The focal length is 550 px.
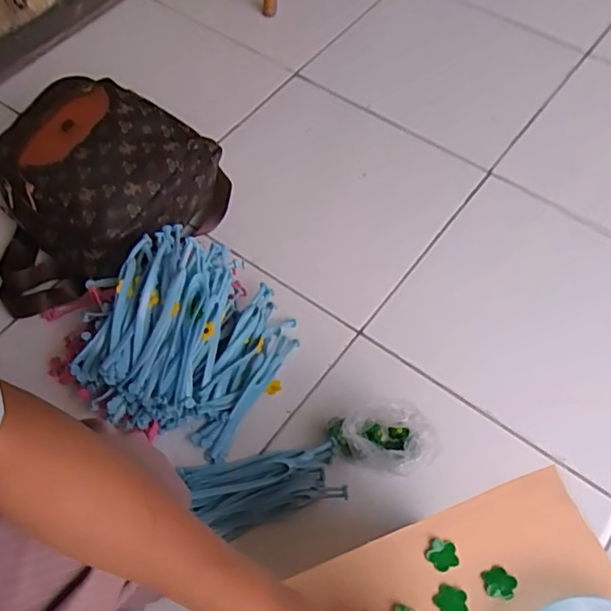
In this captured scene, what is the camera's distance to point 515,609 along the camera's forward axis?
39.8 centimetres

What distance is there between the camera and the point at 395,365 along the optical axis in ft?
2.61

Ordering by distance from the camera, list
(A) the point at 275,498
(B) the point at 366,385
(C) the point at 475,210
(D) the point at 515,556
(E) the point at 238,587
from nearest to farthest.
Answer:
(E) the point at 238,587 → (D) the point at 515,556 → (A) the point at 275,498 → (B) the point at 366,385 → (C) the point at 475,210

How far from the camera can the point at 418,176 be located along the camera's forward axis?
1.00 m

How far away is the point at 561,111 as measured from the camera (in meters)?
1.18

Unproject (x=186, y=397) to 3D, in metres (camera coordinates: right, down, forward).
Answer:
(-0.145, 0.113, 0.643)

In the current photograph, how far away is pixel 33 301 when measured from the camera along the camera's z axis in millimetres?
725

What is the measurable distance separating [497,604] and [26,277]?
2.263 feet

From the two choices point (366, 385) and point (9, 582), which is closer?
point (9, 582)

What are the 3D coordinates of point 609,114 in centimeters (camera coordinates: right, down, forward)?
(55.4, -33.8, 120.1)

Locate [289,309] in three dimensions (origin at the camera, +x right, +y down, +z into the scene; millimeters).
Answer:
(-28, 11, 812)

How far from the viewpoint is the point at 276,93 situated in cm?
104.8

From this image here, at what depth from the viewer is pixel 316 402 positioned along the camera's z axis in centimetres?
78.8

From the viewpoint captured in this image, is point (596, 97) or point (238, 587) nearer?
point (238, 587)

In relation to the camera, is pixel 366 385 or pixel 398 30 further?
pixel 398 30

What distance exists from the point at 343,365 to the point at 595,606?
1.486 feet

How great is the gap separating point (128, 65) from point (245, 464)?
790mm

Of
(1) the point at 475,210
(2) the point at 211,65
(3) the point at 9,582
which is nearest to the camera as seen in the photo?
(3) the point at 9,582

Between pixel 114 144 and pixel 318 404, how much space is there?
439 mm

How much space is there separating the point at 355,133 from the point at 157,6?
0.44m

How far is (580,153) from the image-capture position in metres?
1.25

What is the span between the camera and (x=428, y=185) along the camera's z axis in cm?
100.7

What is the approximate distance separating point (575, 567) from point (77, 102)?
74.7cm
